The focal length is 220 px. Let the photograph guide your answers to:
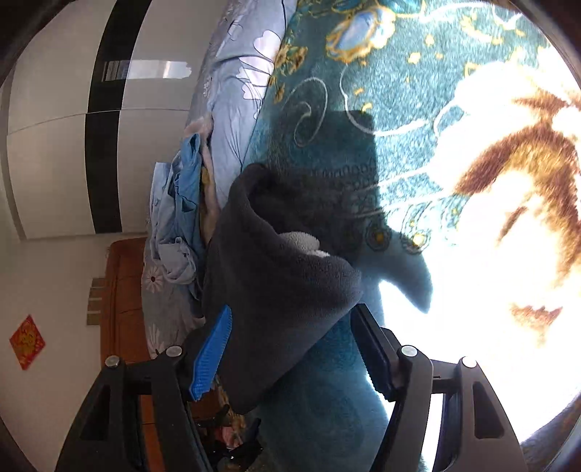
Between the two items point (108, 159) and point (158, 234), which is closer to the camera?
point (158, 234)

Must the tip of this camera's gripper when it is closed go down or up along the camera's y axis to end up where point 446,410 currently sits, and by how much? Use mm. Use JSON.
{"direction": "down", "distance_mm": 26}

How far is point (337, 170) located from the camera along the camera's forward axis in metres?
0.156

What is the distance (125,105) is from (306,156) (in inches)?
62.57

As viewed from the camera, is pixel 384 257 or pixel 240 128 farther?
pixel 240 128

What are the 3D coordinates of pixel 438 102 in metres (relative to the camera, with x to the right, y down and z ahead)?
(0.081, -0.080, 0.082)

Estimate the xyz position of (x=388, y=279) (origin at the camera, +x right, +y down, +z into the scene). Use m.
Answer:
(0.059, 0.018, 0.125)

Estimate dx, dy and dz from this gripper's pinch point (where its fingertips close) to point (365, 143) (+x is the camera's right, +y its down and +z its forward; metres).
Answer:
(0.049, -0.107, 0.002)

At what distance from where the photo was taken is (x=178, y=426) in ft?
0.133

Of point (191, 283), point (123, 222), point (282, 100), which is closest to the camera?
point (282, 100)

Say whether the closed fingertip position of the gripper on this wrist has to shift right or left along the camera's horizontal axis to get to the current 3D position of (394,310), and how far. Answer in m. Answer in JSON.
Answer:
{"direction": "right", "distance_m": 0.062}

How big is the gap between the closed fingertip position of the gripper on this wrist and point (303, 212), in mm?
92

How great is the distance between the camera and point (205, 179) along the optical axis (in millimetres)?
329

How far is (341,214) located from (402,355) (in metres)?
0.108

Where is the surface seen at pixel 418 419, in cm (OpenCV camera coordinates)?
(3.6, 4.8, 4.2)

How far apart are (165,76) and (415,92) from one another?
1.594m

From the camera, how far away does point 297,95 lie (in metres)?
0.193

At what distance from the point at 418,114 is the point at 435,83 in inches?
0.96

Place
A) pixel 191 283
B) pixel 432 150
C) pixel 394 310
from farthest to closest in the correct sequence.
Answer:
pixel 191 283 → pixel 394 310 → pixel 432 150

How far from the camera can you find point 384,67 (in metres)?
0.104

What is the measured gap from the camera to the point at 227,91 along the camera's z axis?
0.289 metres

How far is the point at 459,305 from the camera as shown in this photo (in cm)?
8.9

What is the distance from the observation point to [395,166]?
0.115 meters

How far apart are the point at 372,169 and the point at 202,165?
11.31 inches

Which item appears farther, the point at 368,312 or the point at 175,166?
the point at 175,166

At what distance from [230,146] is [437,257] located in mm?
321

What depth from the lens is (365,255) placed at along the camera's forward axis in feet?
0.460
